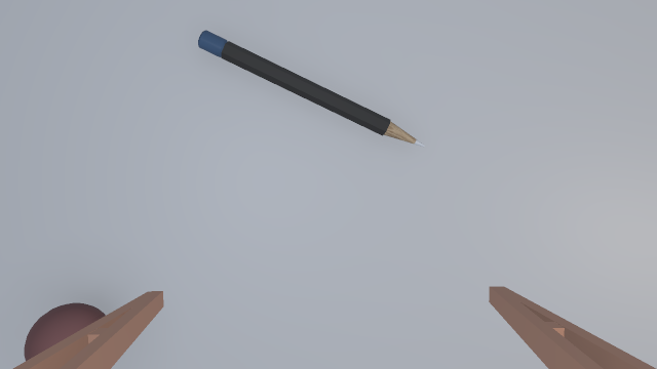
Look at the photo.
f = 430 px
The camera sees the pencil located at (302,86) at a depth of 247 mm.
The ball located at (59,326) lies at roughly 228 mm from the camera.
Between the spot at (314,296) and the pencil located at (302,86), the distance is 128 mm.
